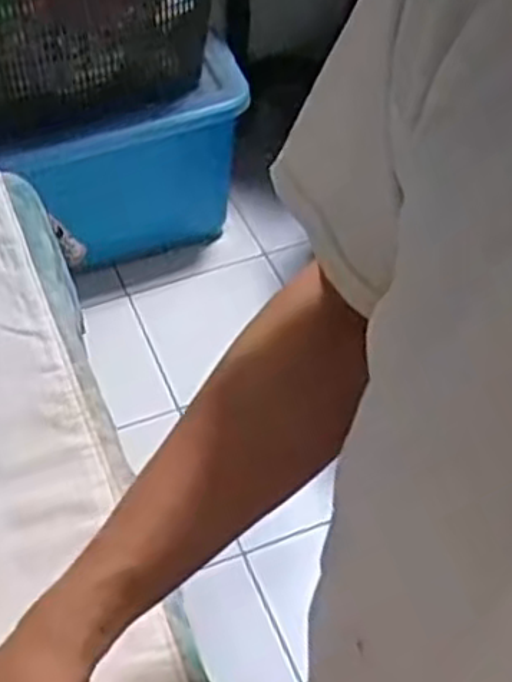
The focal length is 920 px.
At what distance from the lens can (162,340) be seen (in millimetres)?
1789

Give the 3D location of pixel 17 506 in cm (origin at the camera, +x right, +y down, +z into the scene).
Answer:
(-17.2, 12.0, 65.7)

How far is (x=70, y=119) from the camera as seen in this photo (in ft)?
5.214

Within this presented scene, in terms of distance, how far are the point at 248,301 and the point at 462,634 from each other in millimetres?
1564

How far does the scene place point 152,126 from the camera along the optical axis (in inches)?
61.31

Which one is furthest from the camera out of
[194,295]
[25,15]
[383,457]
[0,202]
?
[194,295]

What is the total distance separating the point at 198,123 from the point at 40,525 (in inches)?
43.00

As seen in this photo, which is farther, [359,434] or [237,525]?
[237,525]

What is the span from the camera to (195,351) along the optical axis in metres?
1.822

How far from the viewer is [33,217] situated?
83.1 cm

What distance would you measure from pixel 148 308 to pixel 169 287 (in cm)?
6.1

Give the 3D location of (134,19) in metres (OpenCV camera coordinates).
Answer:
(-0.199, -0.527, 1.467)

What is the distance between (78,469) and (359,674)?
1.176 ft

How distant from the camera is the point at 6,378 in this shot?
0.720 meters

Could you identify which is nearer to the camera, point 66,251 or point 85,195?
point 66,251

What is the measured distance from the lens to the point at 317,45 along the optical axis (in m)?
1.678

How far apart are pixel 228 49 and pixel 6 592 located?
1205mm

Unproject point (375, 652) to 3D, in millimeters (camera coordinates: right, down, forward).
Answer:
(43, 113, 343)

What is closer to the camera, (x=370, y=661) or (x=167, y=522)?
(x=370, y=661)

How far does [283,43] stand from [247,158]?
0.217m

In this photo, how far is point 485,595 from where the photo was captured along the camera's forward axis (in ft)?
0.902

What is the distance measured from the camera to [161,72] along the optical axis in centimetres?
157.2

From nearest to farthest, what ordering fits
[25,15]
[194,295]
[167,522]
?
1. [167,522]
2. [25,15]
3. [194,295]
